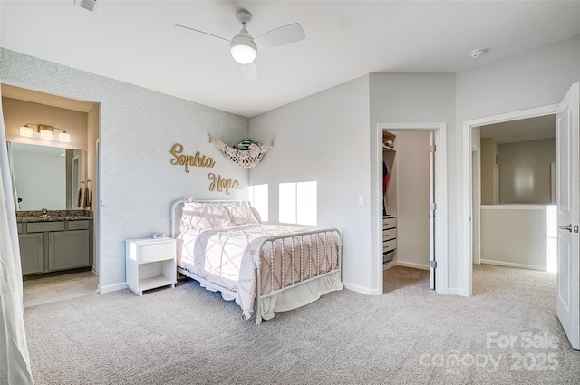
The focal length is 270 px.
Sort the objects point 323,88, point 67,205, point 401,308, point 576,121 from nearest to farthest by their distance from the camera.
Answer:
point 576,121
point 401,308
point 323,88
point 67,205

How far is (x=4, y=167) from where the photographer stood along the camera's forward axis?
3.84 ft

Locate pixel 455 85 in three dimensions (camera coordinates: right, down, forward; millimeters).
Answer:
(2072, -1340, 3436)

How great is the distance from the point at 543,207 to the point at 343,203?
3635mm

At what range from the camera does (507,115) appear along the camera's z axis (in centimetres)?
304

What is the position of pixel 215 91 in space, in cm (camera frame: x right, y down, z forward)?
(-109, -147, 400)

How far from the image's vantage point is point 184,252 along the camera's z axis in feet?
12.3

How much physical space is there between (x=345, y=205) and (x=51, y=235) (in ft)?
14.7

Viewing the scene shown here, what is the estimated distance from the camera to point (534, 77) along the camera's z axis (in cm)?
288

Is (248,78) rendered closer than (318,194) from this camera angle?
Yes

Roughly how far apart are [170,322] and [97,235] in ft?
7.11

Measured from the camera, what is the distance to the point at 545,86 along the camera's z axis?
111 inches

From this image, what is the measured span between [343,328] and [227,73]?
10.3 ft

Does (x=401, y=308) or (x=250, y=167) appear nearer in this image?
(x=401, y=308)

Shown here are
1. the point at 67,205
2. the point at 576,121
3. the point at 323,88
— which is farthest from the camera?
the point at 67,205

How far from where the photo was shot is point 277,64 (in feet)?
10.5

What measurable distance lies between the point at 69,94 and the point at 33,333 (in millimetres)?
2620

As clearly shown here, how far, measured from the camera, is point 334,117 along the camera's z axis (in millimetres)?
3832

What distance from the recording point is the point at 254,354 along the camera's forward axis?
2098 millimetres

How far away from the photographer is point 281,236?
284 centimetres

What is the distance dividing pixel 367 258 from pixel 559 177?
2.05 meters

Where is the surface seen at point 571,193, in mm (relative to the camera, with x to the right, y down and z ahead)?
(2328, 7, 2270)
